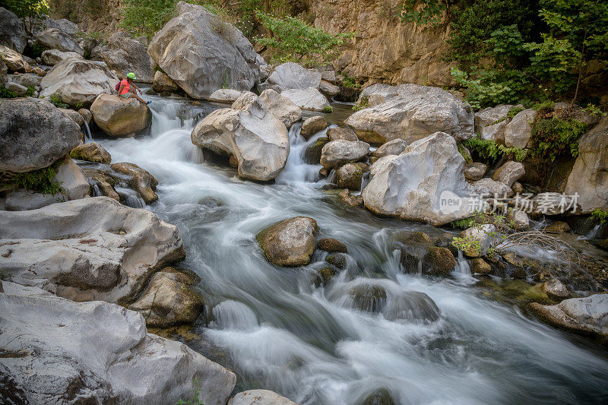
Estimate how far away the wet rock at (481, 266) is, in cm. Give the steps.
Endpoints: (471, 266), (491, 266)
True size ≈ 33.9 cm
Apparent size = 491 − 471 = 20 px
Focal length ≈ 320 px
Distance from the camera = focal length × true size ÷ apparent size = 320 × 33.9 ÷ 20 = 542.4 cm
